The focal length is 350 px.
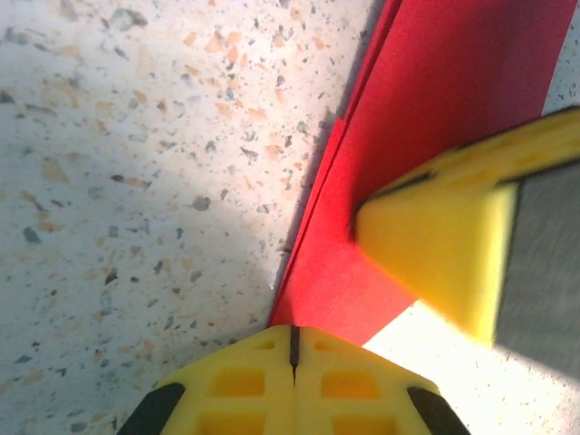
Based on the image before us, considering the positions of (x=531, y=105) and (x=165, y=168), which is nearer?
(x=165, y=168)

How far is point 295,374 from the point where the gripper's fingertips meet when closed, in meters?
0.027

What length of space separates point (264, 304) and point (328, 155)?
41 millimetres

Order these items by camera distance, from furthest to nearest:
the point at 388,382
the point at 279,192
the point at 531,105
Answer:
1. the point at 531,105
2. the point at 279,192
3. the point at 388,382

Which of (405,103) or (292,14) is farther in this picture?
(405,103)

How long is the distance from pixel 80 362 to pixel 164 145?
0.152 feet

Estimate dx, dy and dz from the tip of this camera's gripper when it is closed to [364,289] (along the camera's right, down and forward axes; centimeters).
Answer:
(2.1, -1.2, 1.3)

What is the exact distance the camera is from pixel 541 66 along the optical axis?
13.5 cm

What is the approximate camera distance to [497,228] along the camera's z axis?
0.066 meters

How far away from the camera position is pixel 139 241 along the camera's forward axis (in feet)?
0.233

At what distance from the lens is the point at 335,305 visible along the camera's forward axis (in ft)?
0.331

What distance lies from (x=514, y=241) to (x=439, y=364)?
90 mm

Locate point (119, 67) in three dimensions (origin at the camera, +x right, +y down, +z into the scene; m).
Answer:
(-0.031, -0.027, 0.064)

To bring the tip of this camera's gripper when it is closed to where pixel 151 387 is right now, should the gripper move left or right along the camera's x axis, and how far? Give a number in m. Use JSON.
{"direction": "left", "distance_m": 0.032}

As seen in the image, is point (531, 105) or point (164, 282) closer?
point (164, 282)

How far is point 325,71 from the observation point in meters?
0.086

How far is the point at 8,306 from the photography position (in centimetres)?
6.2

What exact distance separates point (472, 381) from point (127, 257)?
153mm

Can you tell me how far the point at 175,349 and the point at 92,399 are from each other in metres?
0.018

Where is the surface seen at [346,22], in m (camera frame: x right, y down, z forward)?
(0.014, -0.048, 0.087)

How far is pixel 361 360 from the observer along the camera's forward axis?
72mm

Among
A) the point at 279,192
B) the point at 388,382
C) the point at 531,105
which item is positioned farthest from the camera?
the point at 531,105

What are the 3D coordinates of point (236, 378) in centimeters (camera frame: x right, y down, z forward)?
(-1.1, 3.3, 7.1)

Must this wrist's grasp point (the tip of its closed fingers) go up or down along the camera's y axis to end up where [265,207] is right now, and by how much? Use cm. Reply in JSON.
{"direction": "up", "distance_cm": 3.6}

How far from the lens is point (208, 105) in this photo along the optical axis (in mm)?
73

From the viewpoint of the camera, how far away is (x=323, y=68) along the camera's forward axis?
86 millimetres

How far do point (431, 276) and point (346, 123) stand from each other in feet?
0.141
